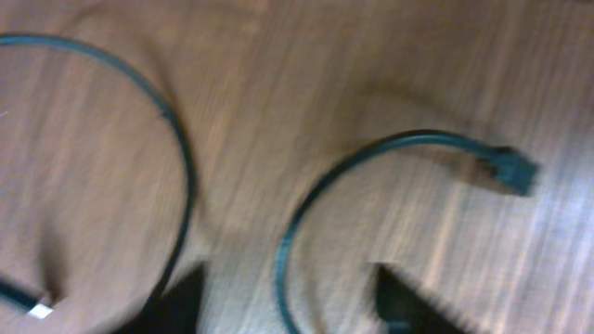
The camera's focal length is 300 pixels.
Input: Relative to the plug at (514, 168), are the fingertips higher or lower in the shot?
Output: Lower.
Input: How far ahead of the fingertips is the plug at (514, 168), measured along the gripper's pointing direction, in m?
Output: 0.05 m.
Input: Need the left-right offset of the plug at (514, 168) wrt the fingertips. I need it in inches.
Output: 4 in to the right.
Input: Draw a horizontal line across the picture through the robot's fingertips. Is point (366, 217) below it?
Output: No.
